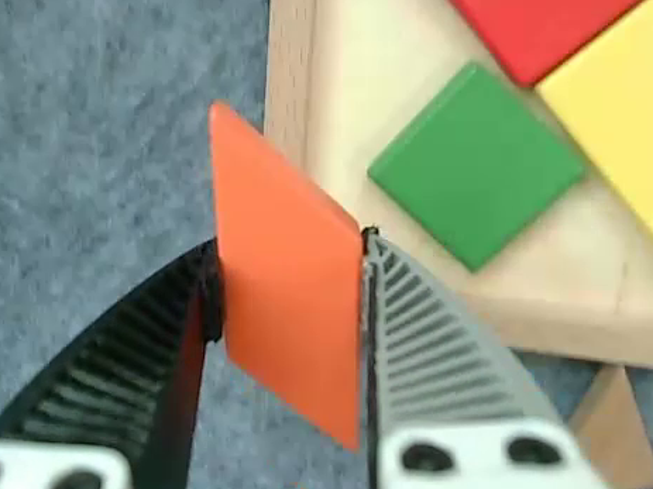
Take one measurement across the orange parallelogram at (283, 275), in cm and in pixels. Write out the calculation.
Physical size ≈ 2.7 cm
Edge pixels: (222, 279), (360, 271)
Apparent size = sqrt((360 - 222)^2 + (279 - 271)^2) = 138 px
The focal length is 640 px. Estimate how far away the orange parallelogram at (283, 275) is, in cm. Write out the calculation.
Depth = focal length * physical size / apparent size = 640 * 2.7 / 138 = 12.5 cm
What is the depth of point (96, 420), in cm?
8.3
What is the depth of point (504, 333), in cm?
15.7
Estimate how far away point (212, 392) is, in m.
0.184
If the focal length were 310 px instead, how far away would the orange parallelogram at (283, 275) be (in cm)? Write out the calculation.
Depth = focal length * physical size / apparent size = 310 * 2.7 / 138 = 6.1 cm
